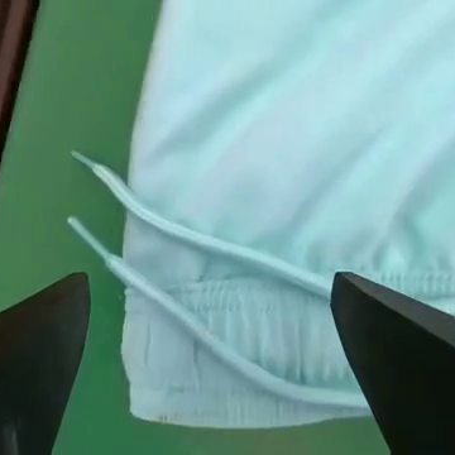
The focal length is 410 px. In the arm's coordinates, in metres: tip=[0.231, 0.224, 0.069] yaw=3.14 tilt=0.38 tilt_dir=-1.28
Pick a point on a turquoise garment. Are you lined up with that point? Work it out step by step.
Turquoise garment: at (357, 128)
Going straight down, the gripper lands at: (215, 272)
Offset right in the picture ≈ 0.060 m
Offset up in the picture ≈ 0.060 m
Picture right, in the arm's axes = (cos(yaw), sin(yaw)) = (cos(3.14), sin(3.14)) = (-1.000, 0.002)
Picture up, in the arm's axes = (-sin(yaw), cos(yaw)) = (-0.002, -1.000)
Move = offset right × picture right + offset up × picture up = 0.060 × (-1.000, 0.002) + 0.060 × (-0.002, -1.000) = (-0.060, -0.060) m
Goal = tip + move = (0.231, 0.224) + (-0.060, -0.060) = (0.171, 0.164) m
Distance to move = √((-0.060)² + (-0.060)²) = 0.085 m
Lined up (within 0.02 m)? 0.085 ≥ 0.02, so no
